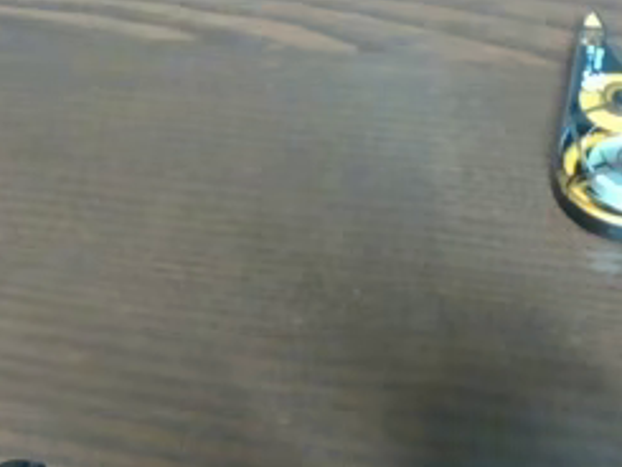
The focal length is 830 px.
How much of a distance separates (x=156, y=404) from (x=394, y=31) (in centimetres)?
16.3

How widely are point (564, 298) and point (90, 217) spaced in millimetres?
147

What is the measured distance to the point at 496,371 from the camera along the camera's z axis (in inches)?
8.77

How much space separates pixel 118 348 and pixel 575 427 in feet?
0.415

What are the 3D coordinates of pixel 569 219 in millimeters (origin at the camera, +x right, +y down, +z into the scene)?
(81, -4, 250)

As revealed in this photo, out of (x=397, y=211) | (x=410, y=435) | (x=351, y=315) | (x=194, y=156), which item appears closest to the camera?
(x=410, y=435)

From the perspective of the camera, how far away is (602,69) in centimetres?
27.3

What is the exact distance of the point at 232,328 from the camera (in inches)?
9.41

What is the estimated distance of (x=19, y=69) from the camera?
0.310 m

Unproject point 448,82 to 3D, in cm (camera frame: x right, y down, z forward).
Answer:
(4.9, -5.4, 29.0)

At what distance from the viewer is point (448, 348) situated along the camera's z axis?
0.228 m

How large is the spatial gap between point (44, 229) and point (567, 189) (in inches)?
6.36

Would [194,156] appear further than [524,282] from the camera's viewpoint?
Yes

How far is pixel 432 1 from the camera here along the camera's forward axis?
317 mm

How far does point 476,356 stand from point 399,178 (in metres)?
0.068

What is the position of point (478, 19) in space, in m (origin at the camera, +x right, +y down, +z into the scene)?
(0.065, -0.082, 0.309)

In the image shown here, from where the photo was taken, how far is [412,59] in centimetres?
29.8

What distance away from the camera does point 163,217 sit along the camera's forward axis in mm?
265

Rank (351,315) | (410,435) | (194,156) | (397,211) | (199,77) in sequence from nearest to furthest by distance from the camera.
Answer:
(410,435)
(351,315)
(397,211)
(194,156)
(199,77)

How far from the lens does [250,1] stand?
1.064 feet

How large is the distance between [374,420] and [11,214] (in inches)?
5.20

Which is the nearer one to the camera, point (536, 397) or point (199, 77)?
point (536, 397)

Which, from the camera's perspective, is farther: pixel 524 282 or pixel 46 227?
pixel 46 227
